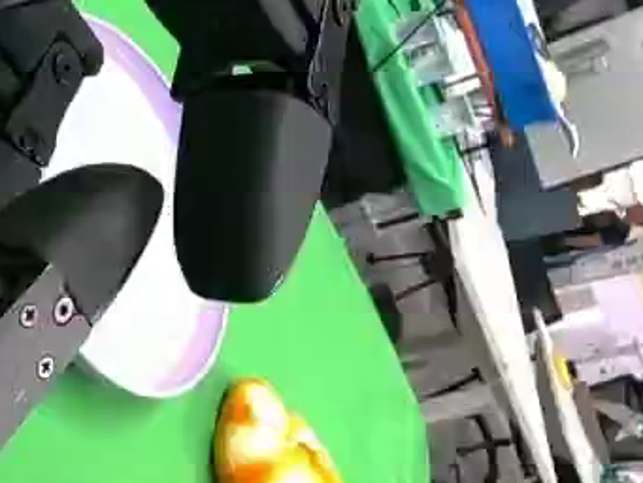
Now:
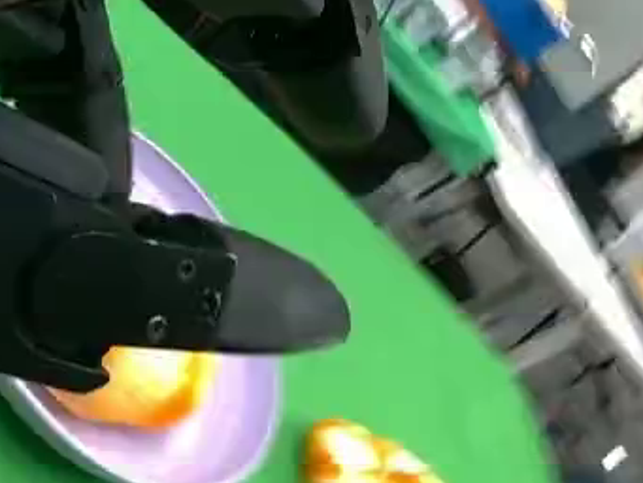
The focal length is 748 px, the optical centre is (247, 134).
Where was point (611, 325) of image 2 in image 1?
[521, 398]
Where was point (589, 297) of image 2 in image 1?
[508, 364]
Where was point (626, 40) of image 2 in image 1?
[612, 139]
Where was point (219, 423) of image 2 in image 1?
[164, 347]
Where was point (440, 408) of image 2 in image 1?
[350, 410]
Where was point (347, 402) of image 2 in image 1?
[273, 374]
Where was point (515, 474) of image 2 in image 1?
out of view
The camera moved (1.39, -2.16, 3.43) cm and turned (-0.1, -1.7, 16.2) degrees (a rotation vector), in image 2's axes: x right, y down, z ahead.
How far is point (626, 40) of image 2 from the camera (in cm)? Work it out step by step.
Same point in image 1: (612, 139)
Lens distortion: small
Without the rotation = (612, 139) rotated by (0.1, 1.7, -16.2) degrees = (626, 31)
Parallax in y = 31 - 40 = -9 px, too small to triangulate
Depth by eye ≈ 133.5 cm
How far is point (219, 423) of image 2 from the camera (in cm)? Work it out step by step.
Same point in image 1: (164, 347)
Lens distortion: small
Without the rotation = (164, 347) rotated by (0.1, 1.7, -16.2) degrees = (248, 357)
Parallax in y = 357 - 423 = -66 px
Pixels from centre = 357 - 134 = 223 px
Depth = (focal length * move down - pixels from centre * move ahead) / parallax = (748 * (-2.16) - 223 * 3.43) / (-66) = (-1615.68 - 764.89) / (-66) = -2380.57 / (-66) = 36.1 cm
